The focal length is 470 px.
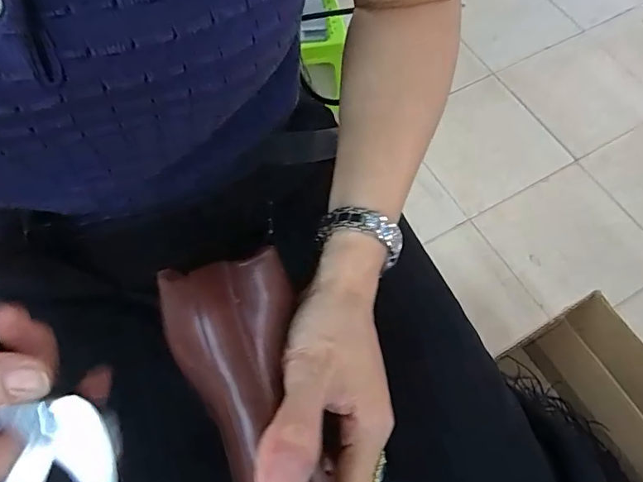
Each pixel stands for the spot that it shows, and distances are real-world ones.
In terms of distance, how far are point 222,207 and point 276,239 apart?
46 mm

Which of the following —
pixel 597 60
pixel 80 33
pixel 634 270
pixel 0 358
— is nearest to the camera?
pixel 80 33

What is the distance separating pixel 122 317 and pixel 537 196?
124.3 cm

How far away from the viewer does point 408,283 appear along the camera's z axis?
0.34m

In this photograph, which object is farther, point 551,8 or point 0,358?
point 551,8

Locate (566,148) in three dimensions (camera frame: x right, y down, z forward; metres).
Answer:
(0.757, -0.280, 1.413)

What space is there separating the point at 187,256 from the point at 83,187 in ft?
0.37

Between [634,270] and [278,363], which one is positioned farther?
[634,270]

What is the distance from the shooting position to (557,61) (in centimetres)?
158.7

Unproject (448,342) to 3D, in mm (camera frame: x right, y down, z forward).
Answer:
(87, 70, 307)

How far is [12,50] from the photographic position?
158 mm

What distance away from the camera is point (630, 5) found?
168.1cm

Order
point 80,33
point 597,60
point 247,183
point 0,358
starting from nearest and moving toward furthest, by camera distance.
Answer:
1. point 80,33
2. point 0,358
3. point 247,183
4. point 597,60

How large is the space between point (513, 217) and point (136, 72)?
1.26 metres

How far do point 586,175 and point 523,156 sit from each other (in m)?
0.19

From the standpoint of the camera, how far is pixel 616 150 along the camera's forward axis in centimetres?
142.3

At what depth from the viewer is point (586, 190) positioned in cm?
134.0

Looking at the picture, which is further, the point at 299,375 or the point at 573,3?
the point at 573,3

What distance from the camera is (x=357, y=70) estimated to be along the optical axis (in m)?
0.31

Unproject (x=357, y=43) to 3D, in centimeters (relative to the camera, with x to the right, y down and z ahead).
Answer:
(2.5, -12.9, 31.9)

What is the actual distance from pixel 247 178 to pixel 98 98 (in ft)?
0.58

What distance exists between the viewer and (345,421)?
222 mm

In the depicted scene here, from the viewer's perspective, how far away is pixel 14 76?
0.524 feet
